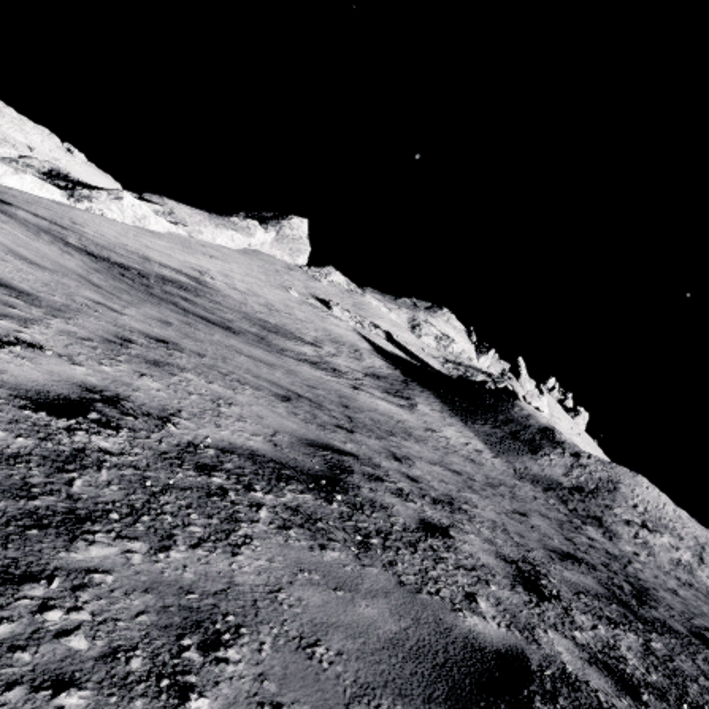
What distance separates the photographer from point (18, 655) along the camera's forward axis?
4.87 feet

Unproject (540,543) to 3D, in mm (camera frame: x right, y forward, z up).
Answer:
(2777, 7274, -2816)

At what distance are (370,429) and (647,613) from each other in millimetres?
6269

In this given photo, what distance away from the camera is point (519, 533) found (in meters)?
7.19

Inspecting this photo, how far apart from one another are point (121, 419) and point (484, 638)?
2.85 m

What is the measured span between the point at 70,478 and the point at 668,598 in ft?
31.3

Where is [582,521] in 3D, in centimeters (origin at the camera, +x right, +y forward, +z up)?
(699, 1480, -509)

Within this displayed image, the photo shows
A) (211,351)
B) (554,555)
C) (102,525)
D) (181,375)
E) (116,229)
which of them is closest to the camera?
(102,525)

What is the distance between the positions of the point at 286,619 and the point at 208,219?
42.6 metres

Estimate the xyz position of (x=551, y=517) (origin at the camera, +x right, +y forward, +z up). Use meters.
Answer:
(4.93, 12.17, -4.08)

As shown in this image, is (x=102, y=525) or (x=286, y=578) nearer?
(x=102, y=525)

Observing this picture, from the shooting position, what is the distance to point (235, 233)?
4187 centimetres

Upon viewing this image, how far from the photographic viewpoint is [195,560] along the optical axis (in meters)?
2.38

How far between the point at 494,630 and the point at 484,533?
2.98 meters

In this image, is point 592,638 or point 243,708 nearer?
point 243,708

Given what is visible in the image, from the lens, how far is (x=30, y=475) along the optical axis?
254cm

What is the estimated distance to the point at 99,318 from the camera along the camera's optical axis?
21.8 ft

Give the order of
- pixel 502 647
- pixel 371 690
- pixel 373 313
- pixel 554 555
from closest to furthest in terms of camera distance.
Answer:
pixel 371 690 → pixel 502 647 → pixel 554 555 → pixel 373 313

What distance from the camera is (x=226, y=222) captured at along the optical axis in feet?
142

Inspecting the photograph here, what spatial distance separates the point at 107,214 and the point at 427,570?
30350 millimetres

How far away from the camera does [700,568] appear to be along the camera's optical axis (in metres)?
16.3

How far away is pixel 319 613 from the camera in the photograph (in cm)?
236
